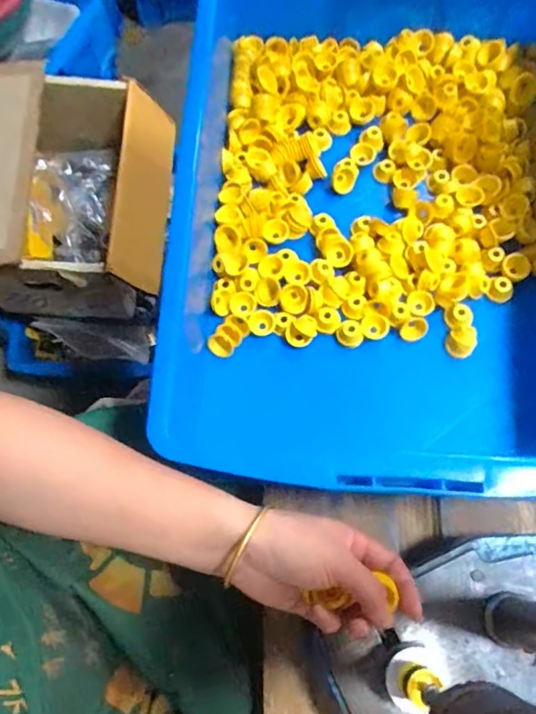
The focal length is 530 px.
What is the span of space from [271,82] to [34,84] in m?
0.413

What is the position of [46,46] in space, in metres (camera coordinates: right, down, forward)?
(-0.376, -0.515, 0.988)

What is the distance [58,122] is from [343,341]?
619 millimetres

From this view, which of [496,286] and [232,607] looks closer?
[232,607]

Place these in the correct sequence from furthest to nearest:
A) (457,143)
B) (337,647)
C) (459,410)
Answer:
1. (457,143)
2. (459,410)
3. (337,647)

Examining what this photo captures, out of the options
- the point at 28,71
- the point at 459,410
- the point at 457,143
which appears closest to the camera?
the point at 459,410

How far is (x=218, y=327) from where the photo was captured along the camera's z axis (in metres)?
0.486

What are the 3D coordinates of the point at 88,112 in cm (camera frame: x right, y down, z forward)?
(-26.9, -35.7, 85.8)

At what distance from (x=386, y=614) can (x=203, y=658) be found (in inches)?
6.42

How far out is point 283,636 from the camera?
0.388m

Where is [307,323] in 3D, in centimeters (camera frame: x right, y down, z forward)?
(3.6, -2.6, 48.8)

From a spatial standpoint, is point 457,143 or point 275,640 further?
point 457,143

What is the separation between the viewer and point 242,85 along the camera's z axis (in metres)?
0.576

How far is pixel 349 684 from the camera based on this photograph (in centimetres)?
35.2

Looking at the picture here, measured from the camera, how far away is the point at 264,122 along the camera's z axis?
0.554 metres

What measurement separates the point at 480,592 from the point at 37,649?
310mm

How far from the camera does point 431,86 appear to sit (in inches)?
22.51

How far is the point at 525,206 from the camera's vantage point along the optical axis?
0.508 meters

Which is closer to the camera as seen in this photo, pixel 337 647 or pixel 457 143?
pixel 337 647

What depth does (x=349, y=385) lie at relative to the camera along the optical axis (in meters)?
0.485

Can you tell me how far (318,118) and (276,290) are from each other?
0.188m

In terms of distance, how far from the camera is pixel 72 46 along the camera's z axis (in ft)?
3.258

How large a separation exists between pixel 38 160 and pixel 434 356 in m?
0.705
